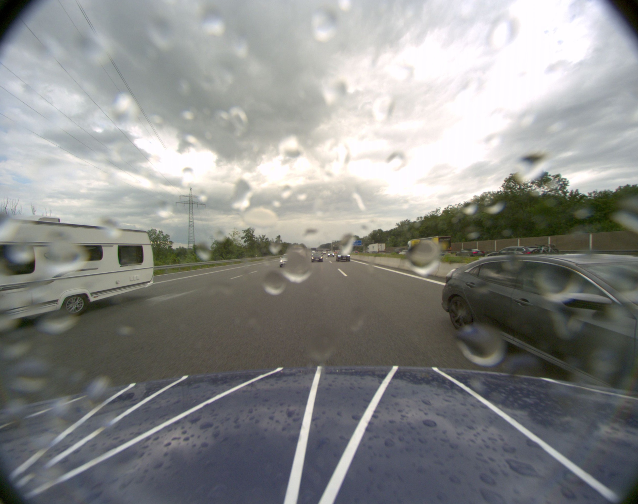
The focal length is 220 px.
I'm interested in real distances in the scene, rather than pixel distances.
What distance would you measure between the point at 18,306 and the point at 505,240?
54545mm

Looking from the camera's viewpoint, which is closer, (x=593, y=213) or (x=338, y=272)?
(x=338, y=272)

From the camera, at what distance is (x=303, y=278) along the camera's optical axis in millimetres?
13891

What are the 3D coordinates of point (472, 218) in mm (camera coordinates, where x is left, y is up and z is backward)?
(-39269, 9279, -57882)

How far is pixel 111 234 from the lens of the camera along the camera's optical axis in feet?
23.1

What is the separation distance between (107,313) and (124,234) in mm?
2582

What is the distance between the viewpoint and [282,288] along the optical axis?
1054cm

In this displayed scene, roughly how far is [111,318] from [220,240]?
41474 millimetres

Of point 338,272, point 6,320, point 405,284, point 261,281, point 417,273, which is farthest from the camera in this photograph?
point 338,272

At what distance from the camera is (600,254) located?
83.1 ft

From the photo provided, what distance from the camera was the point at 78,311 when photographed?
6.05 metres

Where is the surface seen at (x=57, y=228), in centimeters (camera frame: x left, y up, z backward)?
(744, 72, -634)

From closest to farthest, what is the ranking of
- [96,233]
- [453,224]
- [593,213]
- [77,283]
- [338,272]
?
1. [77,283]
2. [96,233]
3. [338,272]
4. [593,213]
5. [453,224]

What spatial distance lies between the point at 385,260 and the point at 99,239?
20.8 meters

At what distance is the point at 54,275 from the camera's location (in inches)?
218

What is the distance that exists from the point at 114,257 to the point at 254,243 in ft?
239

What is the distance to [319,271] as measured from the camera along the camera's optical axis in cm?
1832

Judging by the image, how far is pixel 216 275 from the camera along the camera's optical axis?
17.8 m

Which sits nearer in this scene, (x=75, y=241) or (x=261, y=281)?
(x=75, y=241)

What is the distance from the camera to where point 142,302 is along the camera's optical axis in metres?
8.43

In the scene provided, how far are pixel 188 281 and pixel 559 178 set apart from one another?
2291 inches

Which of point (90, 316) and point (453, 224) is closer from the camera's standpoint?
point (90, 316)

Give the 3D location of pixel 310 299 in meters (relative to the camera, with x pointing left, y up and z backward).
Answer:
(0.36, -1.58, -7.91)
